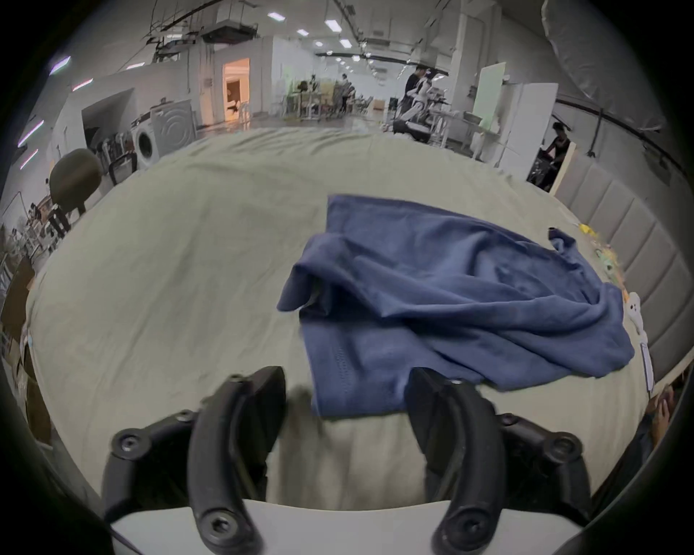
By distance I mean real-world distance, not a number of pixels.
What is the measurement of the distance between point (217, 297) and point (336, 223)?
0.139m

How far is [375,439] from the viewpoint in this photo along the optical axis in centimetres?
9.4

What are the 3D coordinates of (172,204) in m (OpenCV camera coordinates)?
(-0.284, -0.120, 0.241)

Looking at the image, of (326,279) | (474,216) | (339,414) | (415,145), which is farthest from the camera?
(415,145)

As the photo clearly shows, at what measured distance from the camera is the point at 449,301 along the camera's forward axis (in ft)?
0.507

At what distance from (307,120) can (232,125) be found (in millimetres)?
2076

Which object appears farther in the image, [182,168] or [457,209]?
[182,168]

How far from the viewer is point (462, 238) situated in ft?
0.723

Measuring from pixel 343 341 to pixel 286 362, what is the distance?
43mm

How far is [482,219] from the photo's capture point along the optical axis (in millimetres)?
284

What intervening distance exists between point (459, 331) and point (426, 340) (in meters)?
0.031

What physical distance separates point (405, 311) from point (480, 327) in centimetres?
7.6

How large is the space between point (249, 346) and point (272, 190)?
0.738ft

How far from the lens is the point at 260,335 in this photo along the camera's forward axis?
131 mm

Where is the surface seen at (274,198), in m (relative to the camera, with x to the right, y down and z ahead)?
(-0.097, -0.106, 0.251)

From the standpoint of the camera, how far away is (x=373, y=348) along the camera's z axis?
5.54 inches

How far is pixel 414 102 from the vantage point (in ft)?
8.771

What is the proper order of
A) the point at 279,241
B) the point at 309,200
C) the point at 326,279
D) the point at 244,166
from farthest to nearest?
the point at 244,166 > the point at 309,200 > the point at 279,241 > the point at 326,279

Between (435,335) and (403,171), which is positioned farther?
(403,171)

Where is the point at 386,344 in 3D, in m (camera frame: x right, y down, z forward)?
(0.028, 0.048, 0.142)

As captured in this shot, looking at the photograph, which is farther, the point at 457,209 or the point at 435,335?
the point at 457,209

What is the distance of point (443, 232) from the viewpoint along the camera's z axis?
21.9 centimetres

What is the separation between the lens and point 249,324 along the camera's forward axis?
13.5 cm
